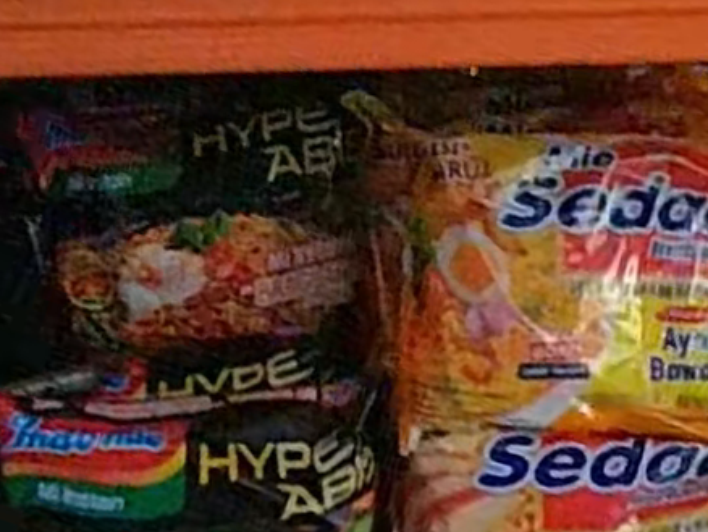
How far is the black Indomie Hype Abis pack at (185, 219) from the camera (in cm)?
40.6
